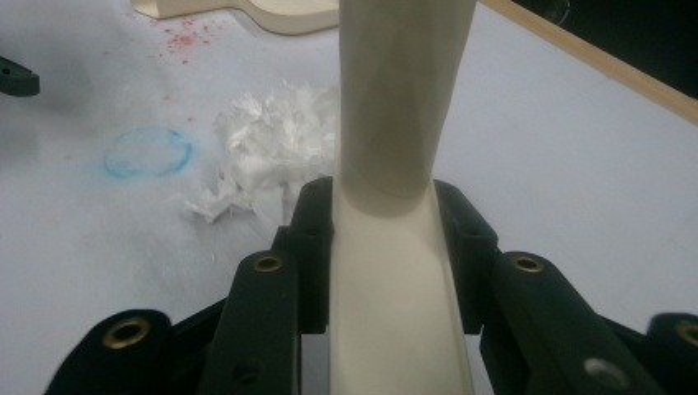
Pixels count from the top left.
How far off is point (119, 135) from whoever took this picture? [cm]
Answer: Looks like 21.8 centimetres.
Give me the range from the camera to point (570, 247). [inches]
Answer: About 8.1 inches from the camera.
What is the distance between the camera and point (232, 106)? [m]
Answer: The camera is 0.229 metres from point (232, 106).
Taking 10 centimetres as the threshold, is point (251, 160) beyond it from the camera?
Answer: Yes.
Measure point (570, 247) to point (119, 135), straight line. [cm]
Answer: My estimate is 27.8 centimetres.
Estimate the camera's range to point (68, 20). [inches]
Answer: Close to 11.4 inches.
